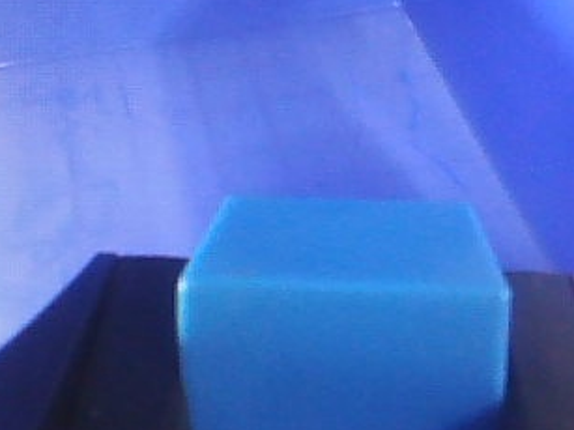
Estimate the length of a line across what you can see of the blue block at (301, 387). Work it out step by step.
Physical size ≈ 3.1 cm
Opposite edges: (185, 385), (501, 393)
Size in pixels = √((501 - 185)² + (393 - 385)²) = 316 px
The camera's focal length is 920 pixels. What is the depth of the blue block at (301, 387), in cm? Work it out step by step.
Distance from the camera = focal length × physical size / size in pixels = 920 × 3.1 / 316 = 9.0 cm
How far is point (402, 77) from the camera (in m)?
0.452
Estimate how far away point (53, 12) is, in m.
0.434
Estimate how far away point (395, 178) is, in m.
0.407
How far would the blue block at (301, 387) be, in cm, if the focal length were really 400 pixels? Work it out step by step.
Distance from the camera = focal length × physical size / size in pixels = 400 × 3.1 / 316 = 3.9 cm
